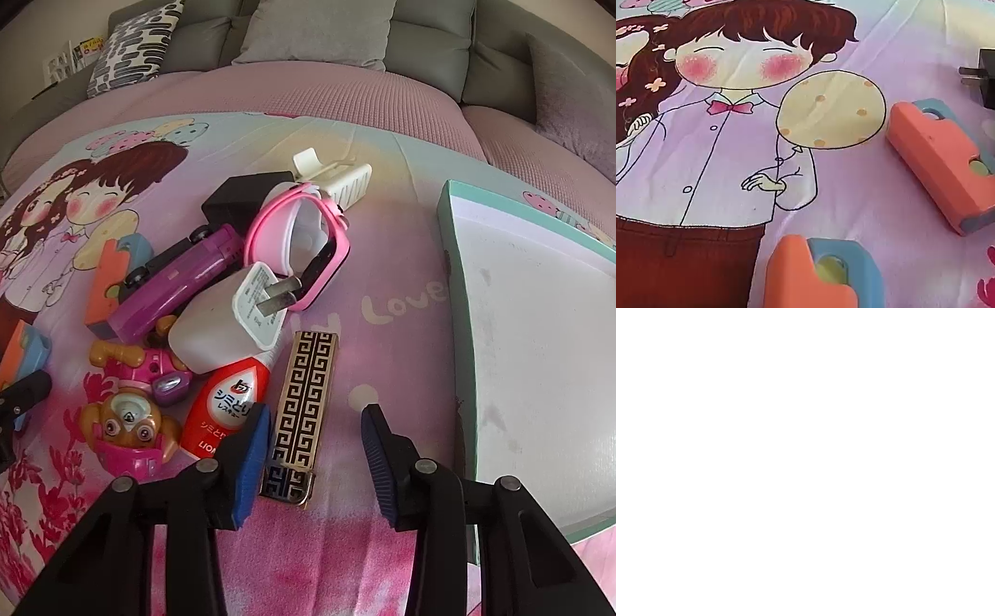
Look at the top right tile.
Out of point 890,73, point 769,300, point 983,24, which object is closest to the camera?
point 769,300

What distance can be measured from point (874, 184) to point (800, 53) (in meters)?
0.112

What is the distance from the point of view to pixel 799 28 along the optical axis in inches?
9.63

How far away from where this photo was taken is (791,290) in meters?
0.099

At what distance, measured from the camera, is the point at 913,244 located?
5.16 inches

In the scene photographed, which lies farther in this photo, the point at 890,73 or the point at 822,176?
the point at 890,73

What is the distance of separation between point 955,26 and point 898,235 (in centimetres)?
22.2

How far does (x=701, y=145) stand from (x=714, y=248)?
0.062 metres

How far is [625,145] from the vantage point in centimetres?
17.2

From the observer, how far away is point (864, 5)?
11.16 inches

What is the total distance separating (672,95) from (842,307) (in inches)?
6.42

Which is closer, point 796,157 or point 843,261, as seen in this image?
point 843,261

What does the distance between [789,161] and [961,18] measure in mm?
238

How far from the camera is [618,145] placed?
17.2 cm

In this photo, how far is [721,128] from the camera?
179 mm

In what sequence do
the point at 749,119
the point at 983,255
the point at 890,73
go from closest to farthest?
the point at 983,255 → the point at 749,119 → the point at 890,73

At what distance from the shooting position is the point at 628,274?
12.0 cm

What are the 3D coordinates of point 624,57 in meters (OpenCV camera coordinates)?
(-0.134, -0.080, 0.226)

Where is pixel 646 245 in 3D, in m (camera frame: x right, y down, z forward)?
(-0.067, 0.036, 0.129)

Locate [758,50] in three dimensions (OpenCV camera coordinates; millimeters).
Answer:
(-31, -72, 224)

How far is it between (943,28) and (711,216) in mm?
242

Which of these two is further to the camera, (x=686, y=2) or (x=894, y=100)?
(x=686, y=2)

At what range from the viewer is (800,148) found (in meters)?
0.168
